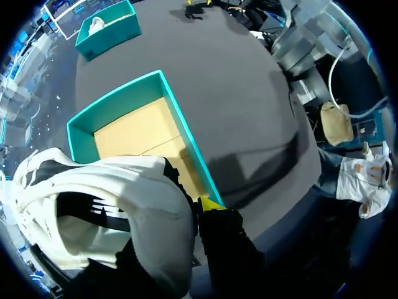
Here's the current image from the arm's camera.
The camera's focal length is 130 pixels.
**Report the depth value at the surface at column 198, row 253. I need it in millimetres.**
Depth: 376 millimetres.

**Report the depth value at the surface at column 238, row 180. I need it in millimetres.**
Depth: 413 millimetres.

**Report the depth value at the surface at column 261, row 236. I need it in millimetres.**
Depth: 1106 millimetres.

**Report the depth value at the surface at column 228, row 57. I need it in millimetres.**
Depth: 452 millimetres.

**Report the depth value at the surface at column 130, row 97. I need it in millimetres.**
Depth: 313 millimetres.

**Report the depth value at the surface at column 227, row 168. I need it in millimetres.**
Depth: 412 millimetres.

